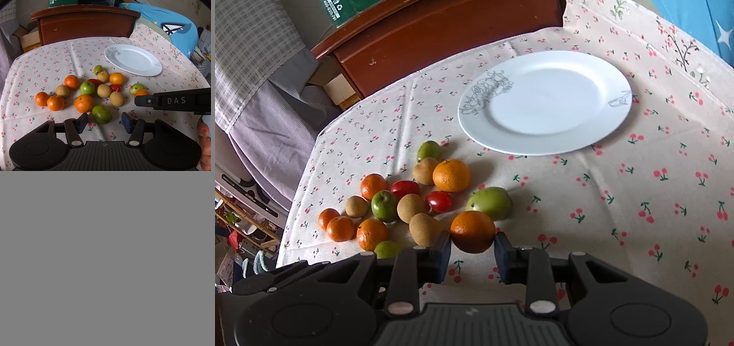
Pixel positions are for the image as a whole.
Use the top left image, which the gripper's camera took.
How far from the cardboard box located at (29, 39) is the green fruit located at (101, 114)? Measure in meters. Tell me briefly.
0.534 meters or so.
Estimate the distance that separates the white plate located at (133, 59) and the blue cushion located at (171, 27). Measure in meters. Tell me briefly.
Around 0.215 meters.
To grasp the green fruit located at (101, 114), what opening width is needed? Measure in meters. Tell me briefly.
Approximately 0.027 meters.
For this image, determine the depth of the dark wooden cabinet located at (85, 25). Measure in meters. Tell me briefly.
It's about 0.343 meters away.
